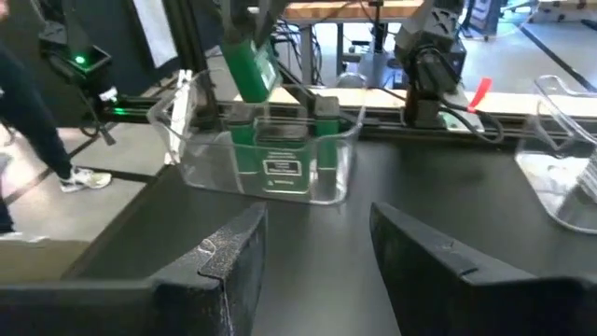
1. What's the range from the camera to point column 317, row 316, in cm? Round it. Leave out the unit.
26
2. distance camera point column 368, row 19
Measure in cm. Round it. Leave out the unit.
128
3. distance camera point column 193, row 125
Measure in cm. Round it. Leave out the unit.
48
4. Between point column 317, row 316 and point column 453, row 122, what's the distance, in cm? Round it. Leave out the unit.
35
